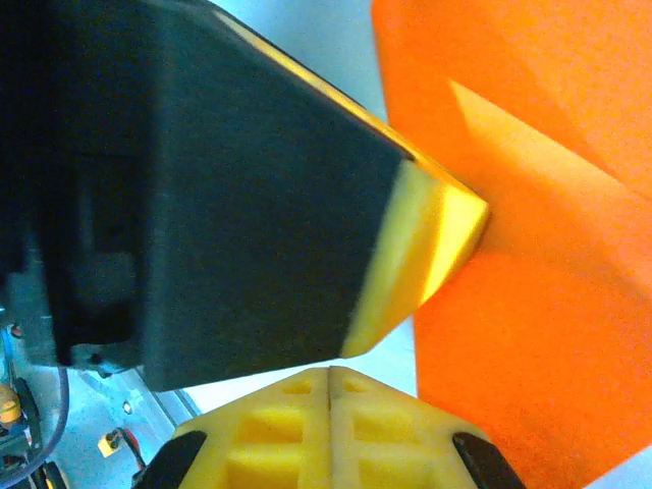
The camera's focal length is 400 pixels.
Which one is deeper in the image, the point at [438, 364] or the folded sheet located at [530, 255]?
point at [438, 364]
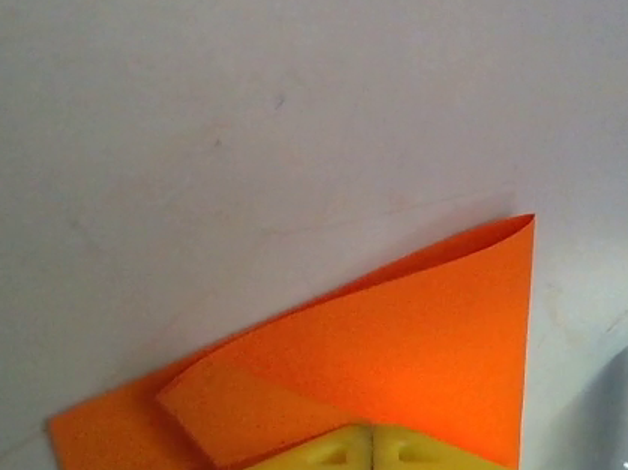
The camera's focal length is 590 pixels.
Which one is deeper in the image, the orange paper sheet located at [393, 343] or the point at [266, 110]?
orange paper sheet located at [393, 343]
